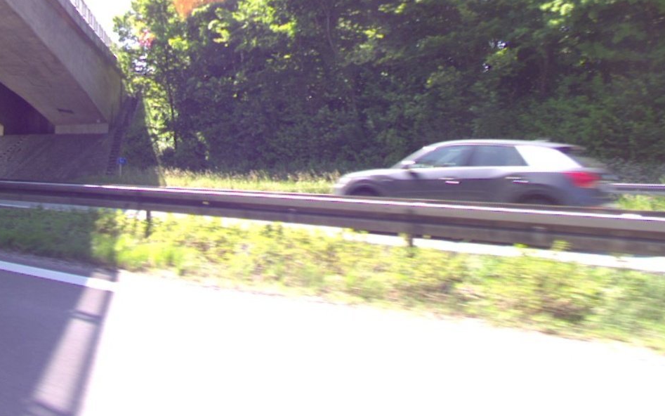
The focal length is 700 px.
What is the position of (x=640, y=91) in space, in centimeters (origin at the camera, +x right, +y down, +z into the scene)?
(1062, -408, 2718)

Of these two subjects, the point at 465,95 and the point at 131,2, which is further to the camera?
the point at 131,2

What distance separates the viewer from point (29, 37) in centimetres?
2425

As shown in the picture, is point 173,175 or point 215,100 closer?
point 173,175

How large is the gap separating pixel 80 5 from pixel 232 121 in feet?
31.6

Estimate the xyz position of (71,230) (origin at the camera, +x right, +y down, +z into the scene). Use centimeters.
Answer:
(-368, 35, 957)

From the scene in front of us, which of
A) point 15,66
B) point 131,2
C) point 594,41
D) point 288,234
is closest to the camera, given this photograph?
point 288,234

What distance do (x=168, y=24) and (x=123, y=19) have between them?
3775 mm

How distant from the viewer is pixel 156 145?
137 ft

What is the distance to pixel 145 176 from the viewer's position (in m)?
38.3

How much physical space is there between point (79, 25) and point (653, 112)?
24054 mm

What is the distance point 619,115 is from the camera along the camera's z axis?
91.9 ft

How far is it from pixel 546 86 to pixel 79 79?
2216cm

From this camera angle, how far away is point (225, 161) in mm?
36606

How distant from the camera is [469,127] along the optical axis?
30458 mm

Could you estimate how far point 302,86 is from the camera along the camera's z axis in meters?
34.6

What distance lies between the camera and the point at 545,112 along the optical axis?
2955cm

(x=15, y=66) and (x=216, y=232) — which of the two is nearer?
(x=216, y=232)

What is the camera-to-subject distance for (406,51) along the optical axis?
31016mm

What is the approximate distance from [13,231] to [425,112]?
23.3 metres

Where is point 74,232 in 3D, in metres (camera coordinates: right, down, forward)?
(-3.62, 0.37, 9.53)

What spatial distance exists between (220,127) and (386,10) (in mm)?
10031

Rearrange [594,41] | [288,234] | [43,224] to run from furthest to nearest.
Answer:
[594,41]
[43,224]
[288,234]
